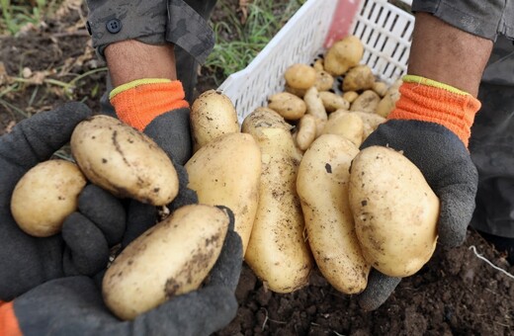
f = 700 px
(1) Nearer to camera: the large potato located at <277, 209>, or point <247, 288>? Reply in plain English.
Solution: That would be the large potato located at <277, 209>.
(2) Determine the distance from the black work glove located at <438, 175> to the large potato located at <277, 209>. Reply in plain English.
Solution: Approximately 0.156 m.
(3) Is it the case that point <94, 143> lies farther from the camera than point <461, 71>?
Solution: no
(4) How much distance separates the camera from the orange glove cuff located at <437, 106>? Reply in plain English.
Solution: Around 0.696 m.
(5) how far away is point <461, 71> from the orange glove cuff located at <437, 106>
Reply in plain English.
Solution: Best guess: 0.046 m.
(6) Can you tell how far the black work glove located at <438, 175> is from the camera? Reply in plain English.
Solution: About 0.659 m.
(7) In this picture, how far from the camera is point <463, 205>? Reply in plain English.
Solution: It's roughly 0.623 m from the lens.
